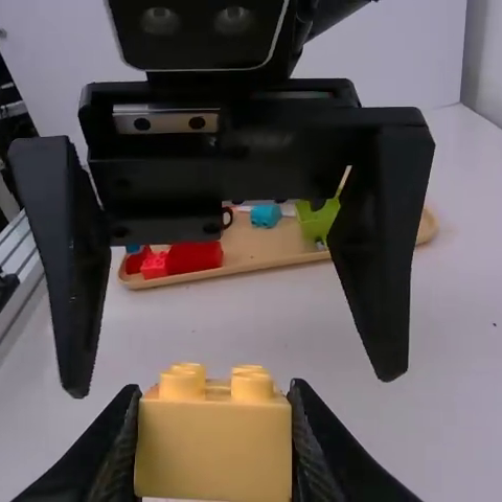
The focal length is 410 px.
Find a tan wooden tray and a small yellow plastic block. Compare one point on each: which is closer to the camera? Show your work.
Tan wooden tray: pixel (250, 248), depth ≈ 50.9 cm
Small yellow plastic block: pixel (213, 436), depth ≈ 8.2 cm
Comparison: 8.2 < 50.9
Closer to the camera: small yellow plastic block
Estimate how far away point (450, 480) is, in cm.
25.1
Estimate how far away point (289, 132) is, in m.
0.138
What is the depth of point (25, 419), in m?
0.375
